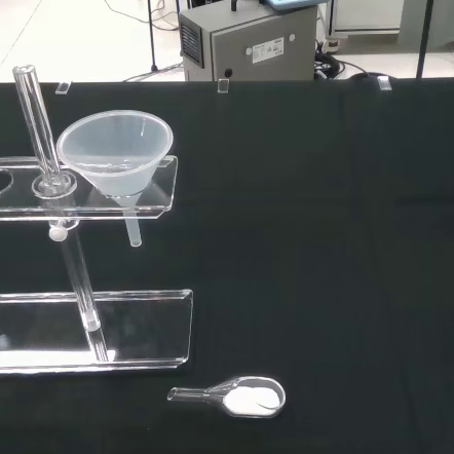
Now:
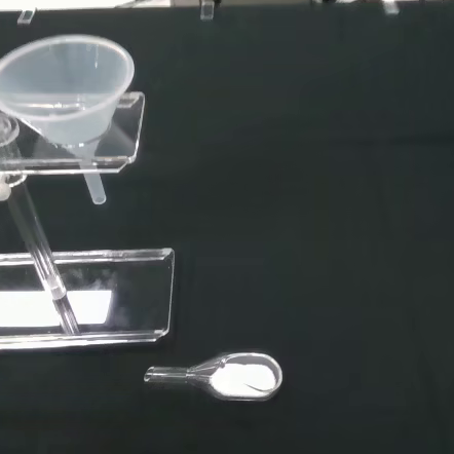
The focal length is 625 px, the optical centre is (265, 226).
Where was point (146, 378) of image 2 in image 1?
[169, 397]
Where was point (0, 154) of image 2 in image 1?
[60, 203]
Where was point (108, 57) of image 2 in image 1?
[152, 127]
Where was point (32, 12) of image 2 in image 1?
[68, 85]
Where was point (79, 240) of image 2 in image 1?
[111, 281]
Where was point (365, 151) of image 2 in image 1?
[360, 209]
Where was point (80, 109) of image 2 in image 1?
[127, 168]
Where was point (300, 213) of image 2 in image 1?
[303, 261]
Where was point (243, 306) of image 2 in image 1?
[253, 339]
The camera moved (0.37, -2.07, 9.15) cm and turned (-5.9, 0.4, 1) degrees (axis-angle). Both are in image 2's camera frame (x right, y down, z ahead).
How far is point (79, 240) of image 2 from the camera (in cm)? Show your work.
Same point in image 1: (111, 281)
Lens distortion: small
Without the rotation = (111, 281) rotated by (5.9, -0.4, -1) degrees = (107, 219)
Parallax in x = 107 - 79 = 28 px
Pixels from centre = 107 - 265 = -158 px
Depth = (focal length * move right - pixels from centre * move ahead) / parallax = (625 * 0.37 - (-158) * 9.15) / 28 = (231.25 - (-1445.7)) / 28 = 1676.95 / 28 = 59.9 cm
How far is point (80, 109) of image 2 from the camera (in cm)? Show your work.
Same point in image 1: (127, 168)
Lens distortion: small
Without the rotation = (127, 168) rotated by (5.9, -0.4, -1) degrees = (119, 105)
Parallax in x = 119 - 80 = 39 px
Pixels from centre = 119 - 265 = -146 px
Depth = (focal length * move right - pixels from centre * move ahead) / parallax = (625 * 0.37 - (-146) * 9.15) / 39 = (231.25 - (-1335.9)) / 39 = 1567.15 / 39 = 40.2 cm
